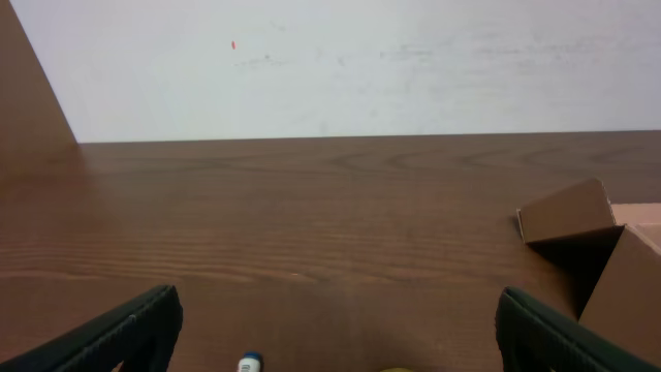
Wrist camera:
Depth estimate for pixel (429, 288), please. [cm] 30.7cm
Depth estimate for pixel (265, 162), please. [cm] 54.1cm
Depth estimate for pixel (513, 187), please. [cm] 43.9cm
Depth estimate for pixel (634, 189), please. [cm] 41.8cm
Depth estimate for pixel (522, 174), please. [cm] 46.3cm
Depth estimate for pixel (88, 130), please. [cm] 63.1cm
